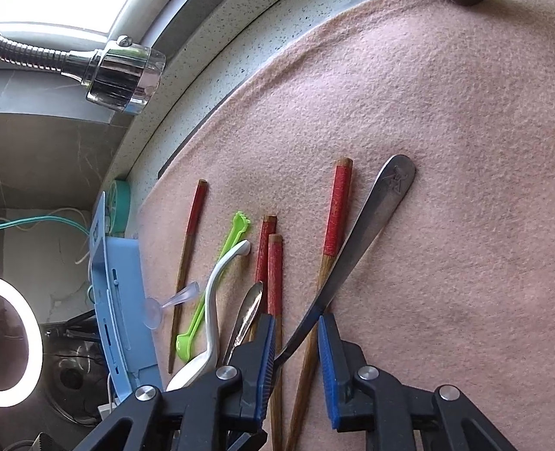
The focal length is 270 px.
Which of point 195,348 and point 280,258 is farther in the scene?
point 195,348

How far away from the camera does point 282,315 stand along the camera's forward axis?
153mm

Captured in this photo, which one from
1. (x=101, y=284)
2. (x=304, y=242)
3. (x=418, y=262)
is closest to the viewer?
(x=418, y=262)

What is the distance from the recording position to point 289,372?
14.6cm

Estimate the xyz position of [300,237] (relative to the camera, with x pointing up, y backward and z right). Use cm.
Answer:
(-0.6, -14.5, 1.3)

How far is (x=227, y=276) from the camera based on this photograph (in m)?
0.190

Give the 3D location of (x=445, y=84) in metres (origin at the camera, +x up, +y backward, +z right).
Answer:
(0.067, -0.092, 0.074)

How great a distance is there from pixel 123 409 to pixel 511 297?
137 mm

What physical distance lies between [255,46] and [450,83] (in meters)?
0.239

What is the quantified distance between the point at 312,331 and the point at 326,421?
59mm

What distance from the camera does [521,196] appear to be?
0.071 meters

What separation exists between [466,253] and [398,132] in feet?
0.201

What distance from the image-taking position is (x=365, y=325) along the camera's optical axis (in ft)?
0.378

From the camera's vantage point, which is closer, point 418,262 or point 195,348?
point 418,262

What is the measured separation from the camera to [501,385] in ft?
0.212

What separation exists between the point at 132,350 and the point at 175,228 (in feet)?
0.574

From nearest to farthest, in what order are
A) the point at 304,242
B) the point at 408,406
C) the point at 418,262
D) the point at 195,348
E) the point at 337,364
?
the point at 408,406 < the point at 337,364 < the point at 418,262 < the point at 304,242 < the point at 195,348

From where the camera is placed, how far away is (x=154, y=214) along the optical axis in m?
0.288

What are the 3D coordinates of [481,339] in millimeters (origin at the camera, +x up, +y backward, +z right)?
(-43, -76, 81)

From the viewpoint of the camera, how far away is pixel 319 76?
14.1 centimetres

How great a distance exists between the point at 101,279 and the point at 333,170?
1.542 ft

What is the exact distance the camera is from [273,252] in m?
0.153

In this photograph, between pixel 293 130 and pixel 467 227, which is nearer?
pixel 467 227
